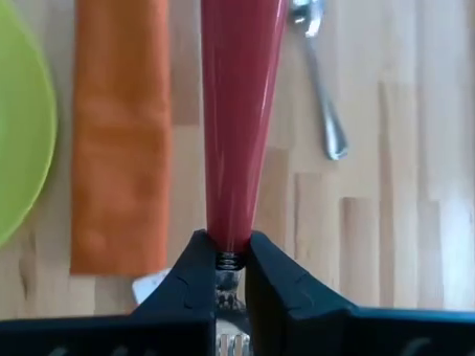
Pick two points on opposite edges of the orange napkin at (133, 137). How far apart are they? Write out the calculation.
Actual span ≈ 7.4 cm
Edges: (73, 136), (169, 138)
Span in pixels = √((169 − 73)² + (138 − 136)²) = 96 px
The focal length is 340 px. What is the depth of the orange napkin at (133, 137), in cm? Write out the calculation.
Depth = focal length × actual span / span in pixels = 340 × 7.4 / 96 = 26.2 cm
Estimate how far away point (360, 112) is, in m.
0.331
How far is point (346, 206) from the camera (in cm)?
32.8
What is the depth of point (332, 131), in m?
0.323
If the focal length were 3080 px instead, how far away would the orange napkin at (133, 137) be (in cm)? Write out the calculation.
Depth = focal length × actual span / span in pixels = 3080 × 7.4 / 96 = 237.4 cm
